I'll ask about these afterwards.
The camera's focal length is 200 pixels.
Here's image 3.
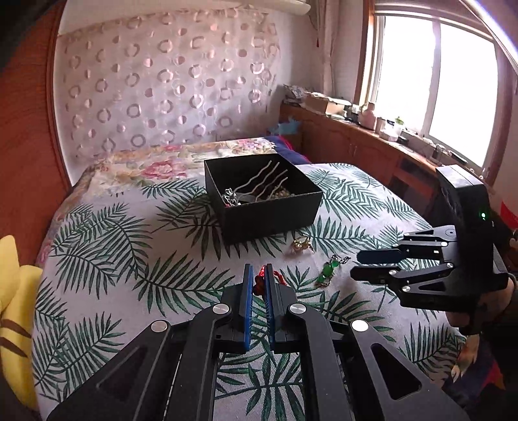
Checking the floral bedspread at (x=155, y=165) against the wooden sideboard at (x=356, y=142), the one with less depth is the floral bedspread.
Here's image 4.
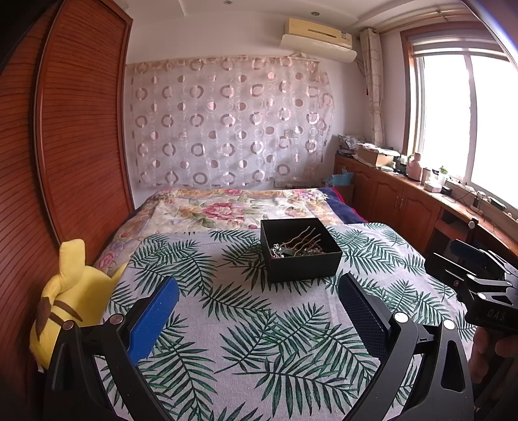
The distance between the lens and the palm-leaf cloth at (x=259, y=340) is 233 millimeters.
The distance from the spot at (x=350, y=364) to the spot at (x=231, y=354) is 157 millimeters.
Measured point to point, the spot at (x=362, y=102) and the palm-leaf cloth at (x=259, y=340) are 2698 millimeters apart.
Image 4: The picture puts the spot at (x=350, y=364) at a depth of 188 millimeters.
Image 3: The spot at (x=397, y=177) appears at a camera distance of 1093 millimeters.
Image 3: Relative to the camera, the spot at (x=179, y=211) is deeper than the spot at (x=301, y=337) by 211 millimeters.
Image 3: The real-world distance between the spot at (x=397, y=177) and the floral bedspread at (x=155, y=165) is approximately 1539 millimeters.
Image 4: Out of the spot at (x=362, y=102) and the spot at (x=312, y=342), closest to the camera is the spot at (x=312, y=342).
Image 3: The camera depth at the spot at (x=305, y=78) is 1895 millimeters.
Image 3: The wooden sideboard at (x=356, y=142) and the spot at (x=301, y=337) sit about 1595 millimeters from each other.
